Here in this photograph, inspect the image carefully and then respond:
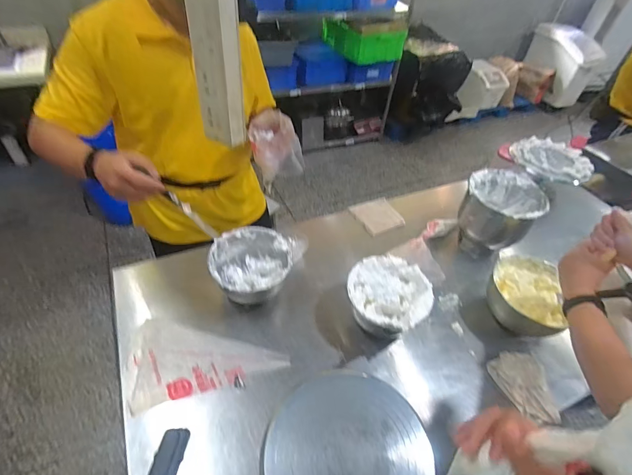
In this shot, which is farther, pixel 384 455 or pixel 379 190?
pixel 379 190

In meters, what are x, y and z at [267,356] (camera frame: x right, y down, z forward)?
(-0.115, 0.281, 0.821)

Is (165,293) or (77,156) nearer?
(77,156)

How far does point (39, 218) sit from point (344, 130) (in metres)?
2.056

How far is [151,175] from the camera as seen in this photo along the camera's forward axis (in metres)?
0.672

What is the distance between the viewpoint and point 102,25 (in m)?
0.728

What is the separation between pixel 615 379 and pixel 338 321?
23.13 inches

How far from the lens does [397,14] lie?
2.144 m

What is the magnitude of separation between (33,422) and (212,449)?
3.595 feet

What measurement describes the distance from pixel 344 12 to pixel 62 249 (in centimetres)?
208.8

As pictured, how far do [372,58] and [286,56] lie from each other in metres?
0.562

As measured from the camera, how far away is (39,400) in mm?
1369

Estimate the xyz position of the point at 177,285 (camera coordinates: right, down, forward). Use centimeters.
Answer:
(-40.6, 14.1, 101.3)

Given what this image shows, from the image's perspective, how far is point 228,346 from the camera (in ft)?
2.730

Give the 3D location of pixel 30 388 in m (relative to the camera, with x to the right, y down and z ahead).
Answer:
(-1.152, 0.610, 1.395)

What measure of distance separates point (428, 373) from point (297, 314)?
365 millimetres

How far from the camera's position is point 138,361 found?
2.565ft

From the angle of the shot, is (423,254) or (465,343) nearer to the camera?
(465,343)

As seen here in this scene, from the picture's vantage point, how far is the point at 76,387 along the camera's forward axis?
1.417m

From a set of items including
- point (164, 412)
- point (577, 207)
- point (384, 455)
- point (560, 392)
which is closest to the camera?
point (384, 455)

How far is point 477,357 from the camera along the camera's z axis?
2.779 ft

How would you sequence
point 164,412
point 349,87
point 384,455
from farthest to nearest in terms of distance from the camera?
point 349,87 > point 164,412 > point 384,455

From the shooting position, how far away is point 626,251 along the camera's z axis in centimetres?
69.3
